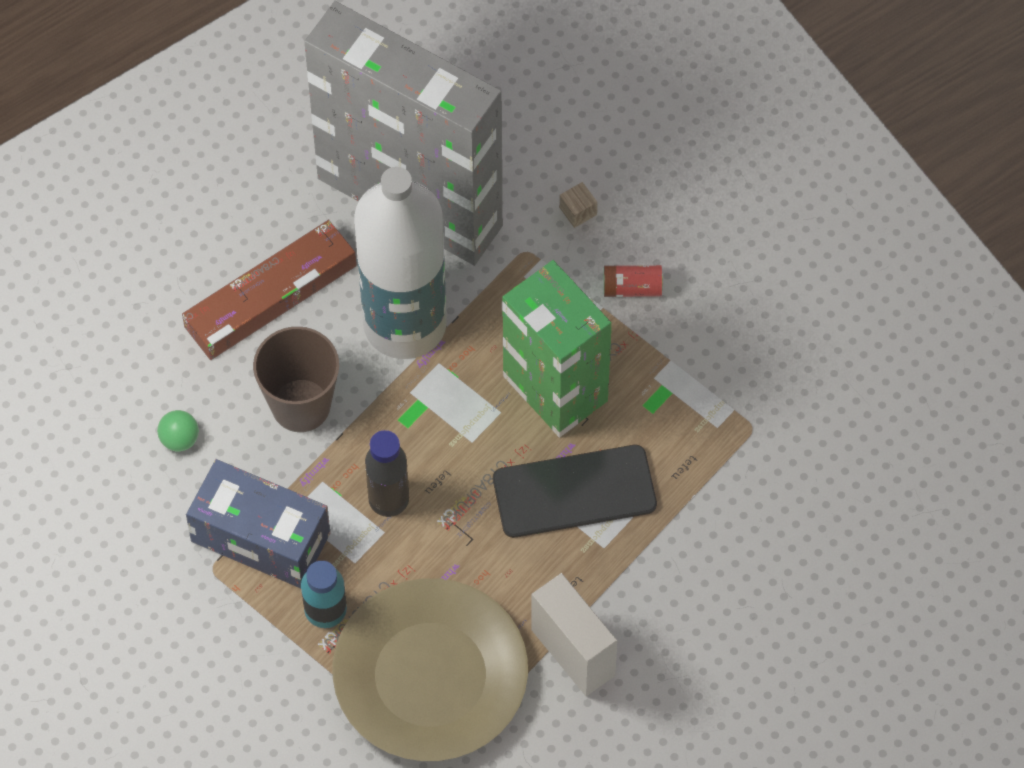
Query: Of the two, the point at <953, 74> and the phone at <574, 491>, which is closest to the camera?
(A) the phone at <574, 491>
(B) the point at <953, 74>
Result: A
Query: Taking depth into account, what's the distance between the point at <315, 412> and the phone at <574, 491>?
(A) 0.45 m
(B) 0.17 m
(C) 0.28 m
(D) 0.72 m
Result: C
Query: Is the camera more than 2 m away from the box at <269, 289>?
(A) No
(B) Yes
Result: B
